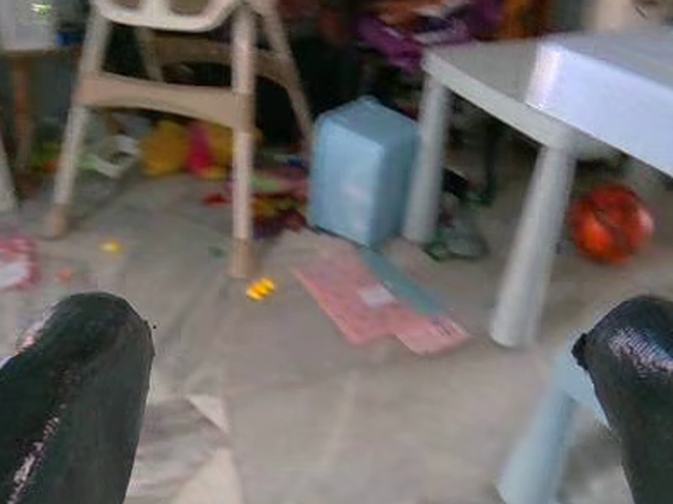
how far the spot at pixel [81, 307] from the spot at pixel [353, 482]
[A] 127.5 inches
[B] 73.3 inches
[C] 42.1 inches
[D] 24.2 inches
[C]
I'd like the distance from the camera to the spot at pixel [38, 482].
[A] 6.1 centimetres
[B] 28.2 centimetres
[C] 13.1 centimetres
[A]
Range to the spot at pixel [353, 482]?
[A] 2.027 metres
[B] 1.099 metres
[B]
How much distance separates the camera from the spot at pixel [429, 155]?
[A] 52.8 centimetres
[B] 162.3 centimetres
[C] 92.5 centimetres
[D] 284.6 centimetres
[B]
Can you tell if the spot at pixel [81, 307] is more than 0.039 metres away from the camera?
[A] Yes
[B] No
[A]
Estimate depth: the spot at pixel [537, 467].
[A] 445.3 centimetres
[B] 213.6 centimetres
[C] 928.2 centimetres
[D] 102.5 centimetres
[D]
